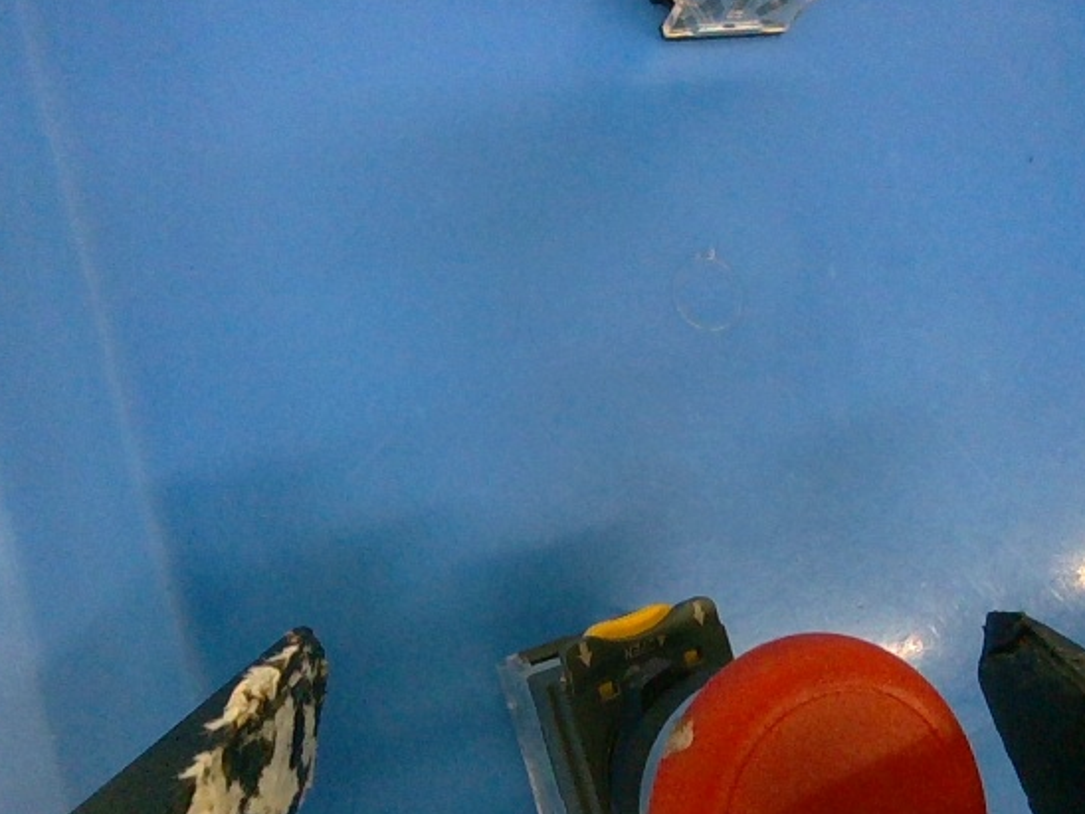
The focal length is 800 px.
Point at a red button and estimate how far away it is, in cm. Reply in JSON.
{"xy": [818, 799], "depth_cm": 7.4}
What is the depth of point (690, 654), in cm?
11.3
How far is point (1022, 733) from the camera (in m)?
0.095
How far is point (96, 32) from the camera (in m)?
0.136
